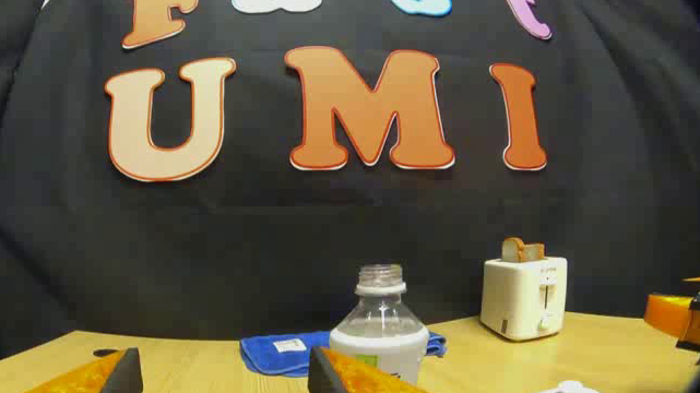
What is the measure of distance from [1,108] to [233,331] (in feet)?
3.451

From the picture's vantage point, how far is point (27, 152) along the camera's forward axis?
26.53 inches

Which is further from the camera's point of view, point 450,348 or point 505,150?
point 505,150

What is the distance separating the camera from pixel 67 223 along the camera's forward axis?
67.8 cm

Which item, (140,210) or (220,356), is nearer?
(220,356)

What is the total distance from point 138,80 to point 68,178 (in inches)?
14.59

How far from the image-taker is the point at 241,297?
742mm

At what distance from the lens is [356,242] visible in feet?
2.628

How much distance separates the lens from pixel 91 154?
721mm

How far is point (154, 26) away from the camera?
826mm

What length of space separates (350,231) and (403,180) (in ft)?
0.617

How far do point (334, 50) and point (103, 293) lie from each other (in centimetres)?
93.5

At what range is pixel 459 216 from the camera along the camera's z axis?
854mm

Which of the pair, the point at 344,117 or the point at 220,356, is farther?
the point at 344,117

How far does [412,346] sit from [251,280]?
1.988 ft

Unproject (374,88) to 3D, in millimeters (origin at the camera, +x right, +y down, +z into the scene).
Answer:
(75, -301, 849)

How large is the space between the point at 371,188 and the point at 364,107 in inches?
8.75

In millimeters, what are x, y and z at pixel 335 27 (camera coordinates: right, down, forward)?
(-2, -527, 878)

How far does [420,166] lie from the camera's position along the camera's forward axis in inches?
33.14

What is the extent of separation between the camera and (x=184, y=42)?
0.823 m

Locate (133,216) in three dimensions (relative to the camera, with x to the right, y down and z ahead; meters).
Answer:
(-0.513, 0.055, 0.718)
